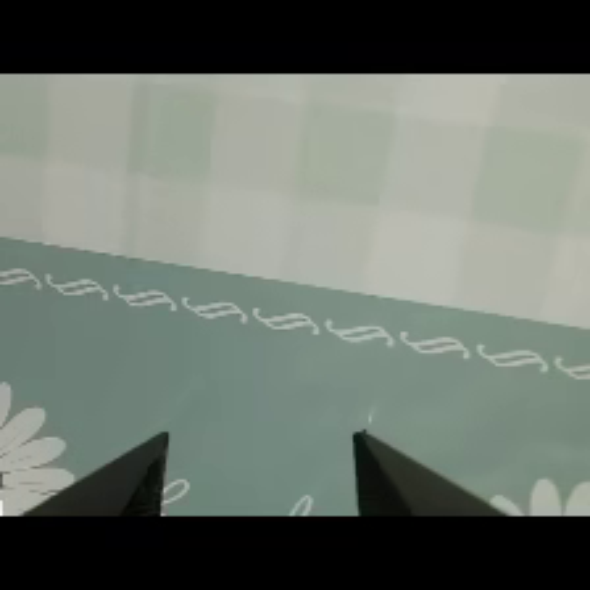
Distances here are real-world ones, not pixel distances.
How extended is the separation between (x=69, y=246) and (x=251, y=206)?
9.2 centimetres

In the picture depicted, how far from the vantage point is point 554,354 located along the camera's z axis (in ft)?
0.900

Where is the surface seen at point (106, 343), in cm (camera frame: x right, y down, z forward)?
(-7.5, 0.8, 30.5)

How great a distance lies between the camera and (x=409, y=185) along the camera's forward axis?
0.269 m

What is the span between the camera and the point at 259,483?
0.307m

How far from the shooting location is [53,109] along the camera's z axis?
28.3 cm

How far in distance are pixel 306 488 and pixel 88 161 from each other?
0.630 feet

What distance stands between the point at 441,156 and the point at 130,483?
196mm

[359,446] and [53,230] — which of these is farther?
[53,230]

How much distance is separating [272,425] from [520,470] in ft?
0.392

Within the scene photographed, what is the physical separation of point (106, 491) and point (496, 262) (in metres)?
0.202

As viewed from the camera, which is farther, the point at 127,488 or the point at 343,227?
the point at 343,227

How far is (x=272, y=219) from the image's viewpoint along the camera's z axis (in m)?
0.281

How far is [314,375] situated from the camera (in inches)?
11.53

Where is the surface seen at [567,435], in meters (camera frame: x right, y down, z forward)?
(0.144, 0.050, 0.281)

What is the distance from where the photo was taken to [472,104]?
0.850 ft

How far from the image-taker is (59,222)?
0.967ft

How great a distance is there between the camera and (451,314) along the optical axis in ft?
0.912

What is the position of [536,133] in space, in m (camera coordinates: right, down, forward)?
(0.119, -0.083, 0.258)

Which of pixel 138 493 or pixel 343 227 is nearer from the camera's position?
pixel 138 493

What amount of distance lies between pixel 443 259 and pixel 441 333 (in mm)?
34
